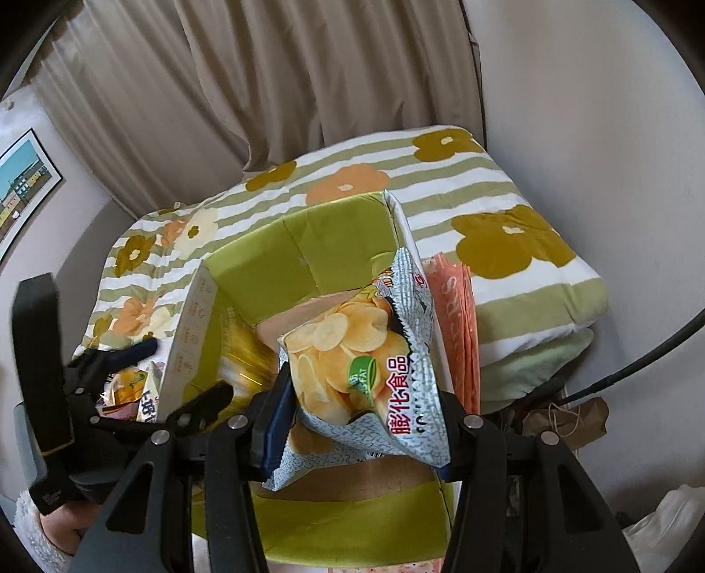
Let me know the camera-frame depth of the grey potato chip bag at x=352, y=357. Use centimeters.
9.9 cm
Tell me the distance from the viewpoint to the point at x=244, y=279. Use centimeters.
32.4 cm
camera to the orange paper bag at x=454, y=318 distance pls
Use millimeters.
257 mm
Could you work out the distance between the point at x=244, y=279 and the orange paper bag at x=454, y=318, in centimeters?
25.4 cm
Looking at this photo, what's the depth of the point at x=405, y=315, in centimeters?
11.2 cm
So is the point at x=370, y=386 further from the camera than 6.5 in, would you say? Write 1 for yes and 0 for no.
0
